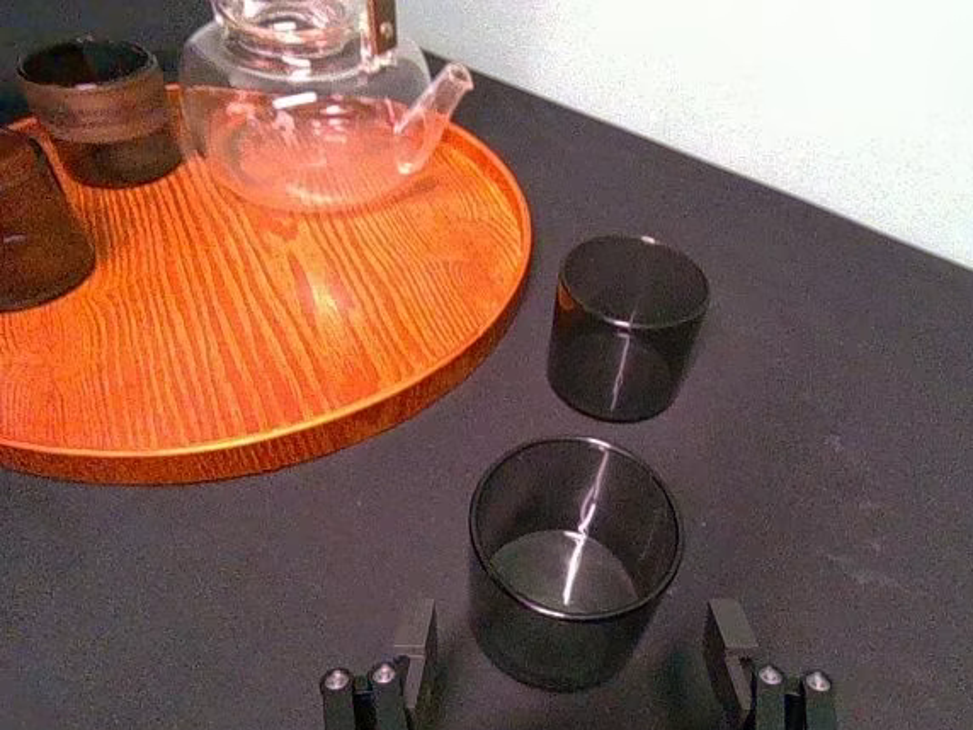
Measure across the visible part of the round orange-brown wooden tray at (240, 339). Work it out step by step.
True size ≈ 22.2 cm
Opposite edges: (57, 301), (513, 308)
Apparent size = √((513 − 57)² + (308 − 301)²) = 456 px
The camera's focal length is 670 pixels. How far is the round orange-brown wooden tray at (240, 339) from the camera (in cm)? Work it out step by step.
Distance = focal length × true size ÷ apparent size = 670 × 22.2 ÷ 456 = 32.6 cm
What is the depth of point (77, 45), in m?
0.39
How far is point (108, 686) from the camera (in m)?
0.21
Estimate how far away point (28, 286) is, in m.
0.31
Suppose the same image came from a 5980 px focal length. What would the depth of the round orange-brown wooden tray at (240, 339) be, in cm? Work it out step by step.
Distance = focal length × true size ÷ apparent size = 5980 × 22.2 ÷ 456 = 291.1 cm
